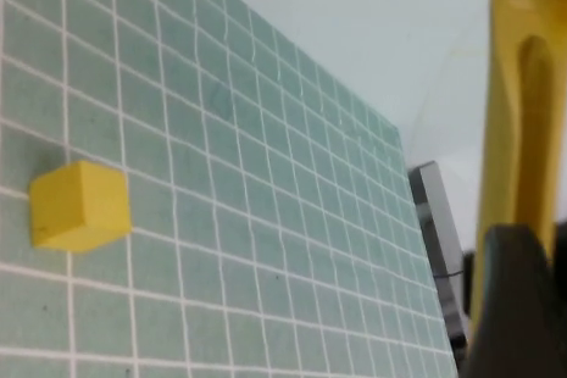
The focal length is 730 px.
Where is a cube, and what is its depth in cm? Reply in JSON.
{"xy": [79, 205], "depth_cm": 39.2}
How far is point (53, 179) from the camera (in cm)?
40.2
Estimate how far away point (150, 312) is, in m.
0.458
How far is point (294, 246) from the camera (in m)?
0.676
